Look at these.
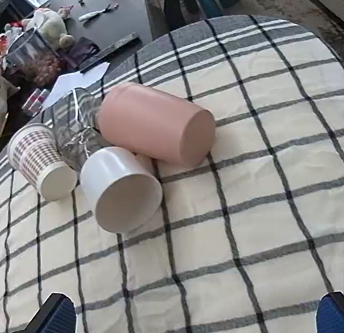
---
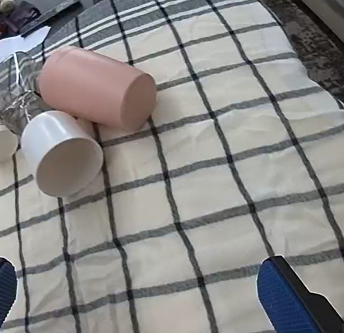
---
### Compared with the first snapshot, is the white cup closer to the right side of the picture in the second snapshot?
no

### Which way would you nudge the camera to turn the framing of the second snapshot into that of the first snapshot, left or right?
left

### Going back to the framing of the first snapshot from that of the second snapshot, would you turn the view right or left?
left

